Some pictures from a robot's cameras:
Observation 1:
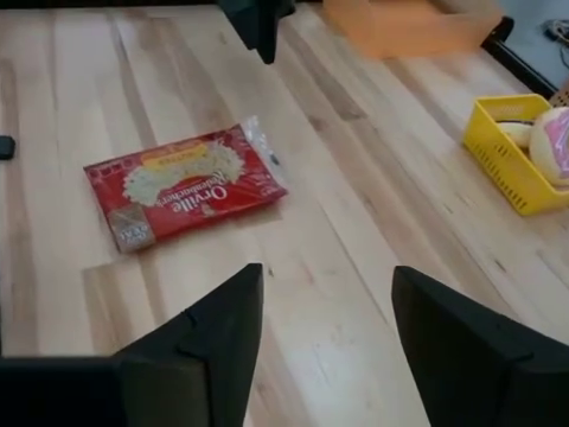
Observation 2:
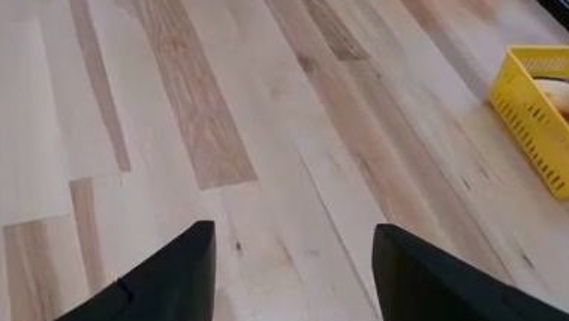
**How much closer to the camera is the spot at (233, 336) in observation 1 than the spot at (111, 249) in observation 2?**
0.233 m

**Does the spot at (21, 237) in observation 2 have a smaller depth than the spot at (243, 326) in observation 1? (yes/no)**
no

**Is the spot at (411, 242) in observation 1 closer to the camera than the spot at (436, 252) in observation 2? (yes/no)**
no

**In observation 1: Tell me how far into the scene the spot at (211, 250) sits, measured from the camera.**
0.337 m

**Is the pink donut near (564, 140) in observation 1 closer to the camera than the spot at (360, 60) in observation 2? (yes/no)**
yes

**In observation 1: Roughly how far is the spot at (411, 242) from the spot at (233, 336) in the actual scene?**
0.336 m

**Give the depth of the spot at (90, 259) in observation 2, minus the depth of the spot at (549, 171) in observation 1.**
-0.090 m

